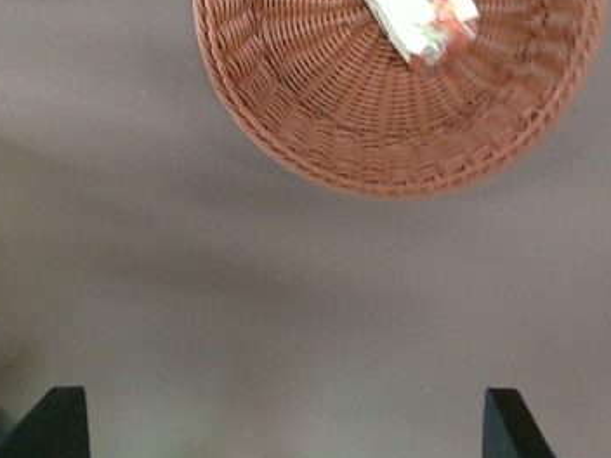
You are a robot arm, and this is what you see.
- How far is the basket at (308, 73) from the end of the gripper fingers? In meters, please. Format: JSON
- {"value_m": 0.40}
